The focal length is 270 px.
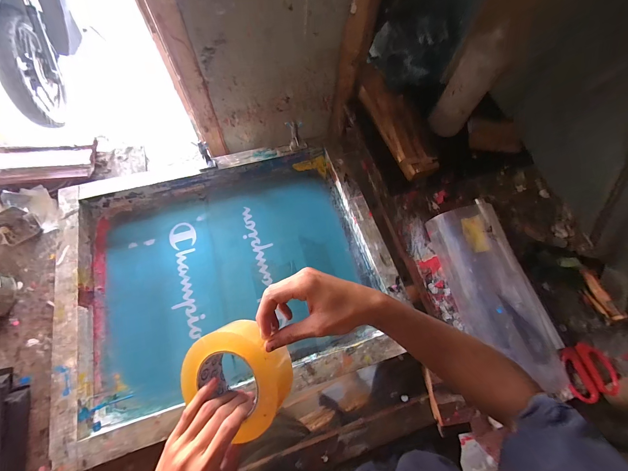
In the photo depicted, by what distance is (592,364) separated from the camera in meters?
0.472

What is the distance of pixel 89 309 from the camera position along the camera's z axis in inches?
18.51

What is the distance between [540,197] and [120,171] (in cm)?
94.0

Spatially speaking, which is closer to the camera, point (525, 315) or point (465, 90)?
point (525, 315)

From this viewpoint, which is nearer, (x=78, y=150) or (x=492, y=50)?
(x=492, y=50)

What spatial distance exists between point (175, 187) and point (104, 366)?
1.128 feet

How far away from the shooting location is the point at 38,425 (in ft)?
1.362

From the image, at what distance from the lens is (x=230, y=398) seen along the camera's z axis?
1.063 ft

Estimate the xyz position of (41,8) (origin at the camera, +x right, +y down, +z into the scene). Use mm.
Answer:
(-1136, -945, 1131)

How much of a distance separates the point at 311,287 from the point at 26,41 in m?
1.695

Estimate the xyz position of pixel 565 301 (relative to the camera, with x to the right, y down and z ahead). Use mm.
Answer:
(483, 126, 523)

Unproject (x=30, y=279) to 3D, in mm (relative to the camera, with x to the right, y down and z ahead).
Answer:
(-520, 80, 499)

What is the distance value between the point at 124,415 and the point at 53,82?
5.170ft

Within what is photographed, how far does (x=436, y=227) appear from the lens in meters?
0.535

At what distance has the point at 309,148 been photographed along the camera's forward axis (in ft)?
1.997

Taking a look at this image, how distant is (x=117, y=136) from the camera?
1406mm

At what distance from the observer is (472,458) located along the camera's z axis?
797mm

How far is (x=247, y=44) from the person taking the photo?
0.512 metres

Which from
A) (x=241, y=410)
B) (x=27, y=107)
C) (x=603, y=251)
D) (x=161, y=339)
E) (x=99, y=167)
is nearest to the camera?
(x=241, y=410)

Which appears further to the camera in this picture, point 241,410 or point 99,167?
point 99,167

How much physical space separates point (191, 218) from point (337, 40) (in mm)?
468

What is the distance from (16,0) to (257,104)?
1259 mm

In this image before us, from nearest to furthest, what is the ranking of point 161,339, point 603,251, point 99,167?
1. point 161,339
2. point 99,167
3. point 603,251
